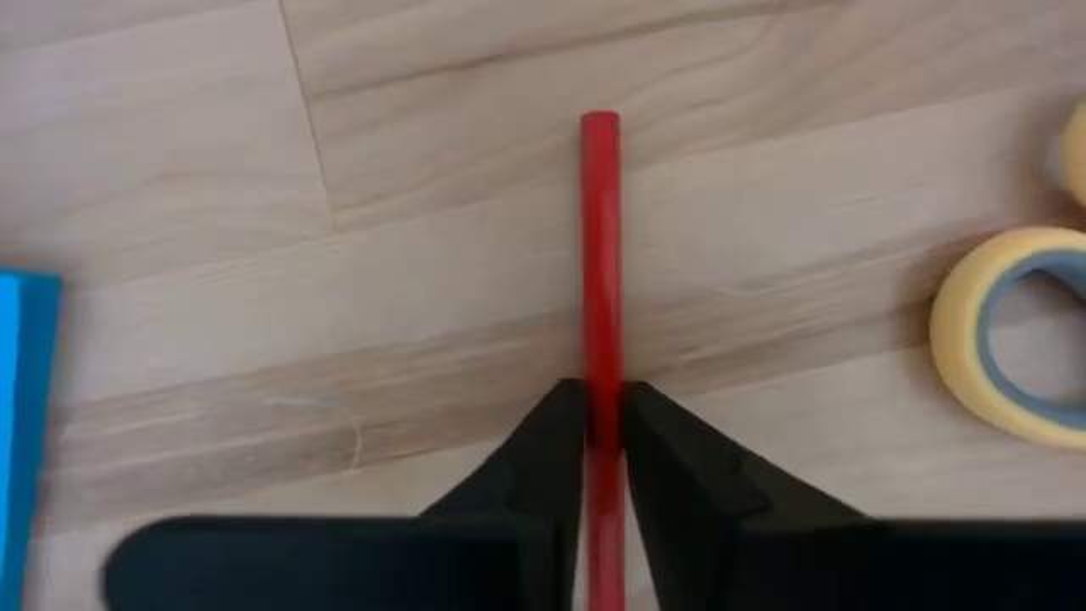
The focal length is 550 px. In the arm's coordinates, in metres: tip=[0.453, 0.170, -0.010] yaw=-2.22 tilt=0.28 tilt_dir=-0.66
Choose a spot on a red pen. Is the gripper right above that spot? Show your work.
Red pen: pixel (598, 255)
Spot straight below the gripper: (599, 401)
Error right in the image: about -0.001 m
Error up in the image: about 0.029 m
Image right, in the arm's axes = (cos(yaw), sin(yaw)) = (cos(-2.22), sin(-2.22)) = (-0.605, -0.797)
Image up, in the arm's axes = (-sin(yaw), cos(yaw)) = (0.797, -0.605)
Move = error right * image right + error up * image up = -0.001 * (-0.605, -0.797) + 0.029 * (0.797, -0.605) = (0.024, -0.017) m
New position = tip + move = (0.453, 0.170) + (0.024, -0.017) = (0.477, 0.153) m
Length of the move = sqrt(0.024^2 + (-0.017)^2) = 0.029 m
Lined up (within 0.02 m)? 0.029 >= 0.02, so no
